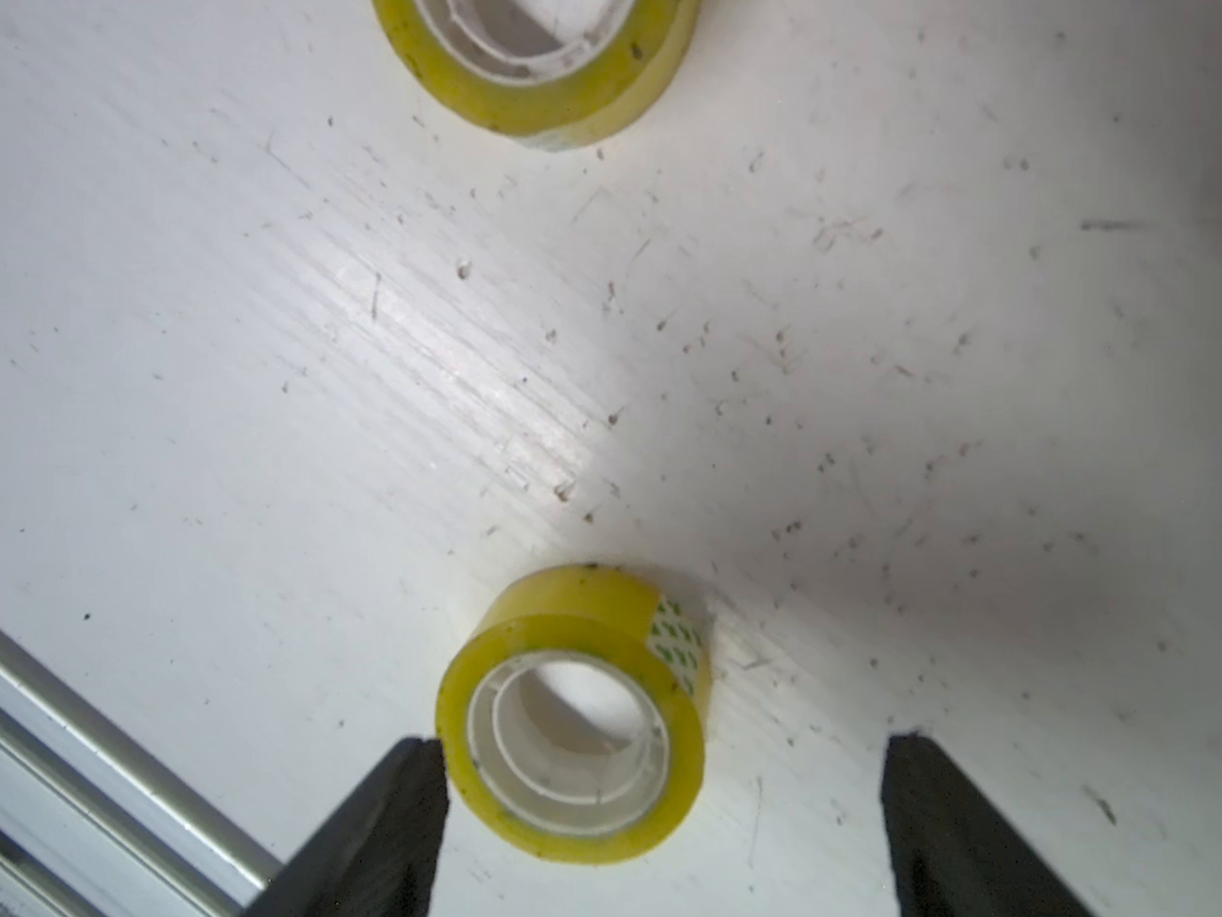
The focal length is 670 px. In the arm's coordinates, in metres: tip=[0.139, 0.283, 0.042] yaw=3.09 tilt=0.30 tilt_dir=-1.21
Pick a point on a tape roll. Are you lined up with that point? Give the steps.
Tape roll: at (572, 690)
Where the gripper would land: (674, 691)
Gap right in the image ≈ -0.022 m
Gap up in the image ≈ -0.014 m
Image right, in the arm's axes = (cos(yaw), sin(yaw)) = (cos(3.09), sin(3.09)) = (-0.999, 0.052)
Image up, in the arm's axes = (-sin(yaw), cos(yaw)) = (-0.052, -0.999)
Move = gap right * image right + gap up * image up = -0.022 * (-0.999, 0.052) + (-0.014) * (-0.052, -0.999) = (0.023, 0.013) m
Goal = tip + move = (0.139, 0.283) + (0.023, 0.013) = (0.162, 0.296) m
Length of the move = sqrt(0.023^2 + 0.013^2) = 0.026 m
Lined up (within 0.02 m)? 0.026 >= 0.02, so no
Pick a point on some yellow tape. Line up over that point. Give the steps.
Yellow tape: at (567, 110)
Where the gripper would land: (674, 691)
Gap right in the image ≈ -0.017 m
Gap up in the image ≈ 0.086 m
Image right, in the arm's axes = (cos(yaw), sin(yaw)) = (cos(3.09), sin(3.09)) = (-0.999, 0.052)
Image up, in the arm's axes = (-sin(yaw), cos(yaw)) = (-0.052, -0.999)
Move = gap right * image right + gap up * image up = -0.017 * (-0.999, 0.052) + 0.086 * (-0.052, -0.999) = (0.013, -0.087) m
Goal = tip + move = (0.139, 0.283) + (0.013, -0.087) = (0.152, 0.196) m
Length of the move = sqrt(0.013^2 + (-0.087)^2) = 0.088 m
Lined up to begin with (within 0.02 m)? 0.088 >= 0.02, so no
